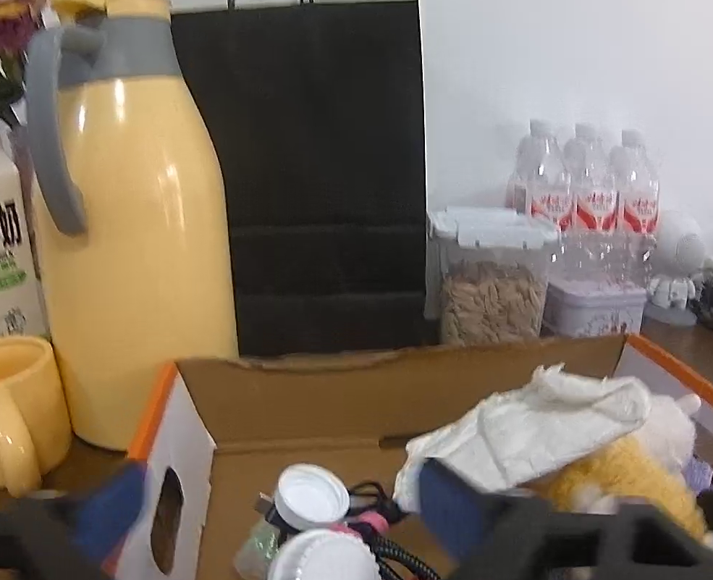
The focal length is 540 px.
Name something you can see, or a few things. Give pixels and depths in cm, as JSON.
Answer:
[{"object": "cardboard box", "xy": [301, 393], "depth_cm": 33.7}, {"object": "crumpled white cloth", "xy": [533, 436], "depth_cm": 20.4}]

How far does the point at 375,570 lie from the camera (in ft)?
0.58

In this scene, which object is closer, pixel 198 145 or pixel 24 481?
pixel 24 481

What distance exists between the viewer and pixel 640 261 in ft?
1.94

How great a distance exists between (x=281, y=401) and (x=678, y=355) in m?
0.43

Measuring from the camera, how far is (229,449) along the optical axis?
339mm

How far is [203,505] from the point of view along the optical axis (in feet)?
0.92

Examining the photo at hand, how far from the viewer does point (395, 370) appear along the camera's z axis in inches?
13.48

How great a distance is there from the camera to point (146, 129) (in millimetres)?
305

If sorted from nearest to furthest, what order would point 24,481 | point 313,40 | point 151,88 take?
point 24,481
point 151,88
point 313,40

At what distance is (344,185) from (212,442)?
24.2 centimetres

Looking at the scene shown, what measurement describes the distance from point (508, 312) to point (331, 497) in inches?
12.77

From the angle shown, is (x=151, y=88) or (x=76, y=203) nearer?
(x=76, y=203)

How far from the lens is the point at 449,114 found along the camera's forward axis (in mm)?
567

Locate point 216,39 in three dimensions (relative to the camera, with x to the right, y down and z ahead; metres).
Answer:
(-0.115, -0.221, 0.425)

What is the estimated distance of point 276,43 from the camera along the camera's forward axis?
1.405 ft

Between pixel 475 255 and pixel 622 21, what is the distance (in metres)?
0.40

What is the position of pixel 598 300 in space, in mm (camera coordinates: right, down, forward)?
(241, 6, 498)
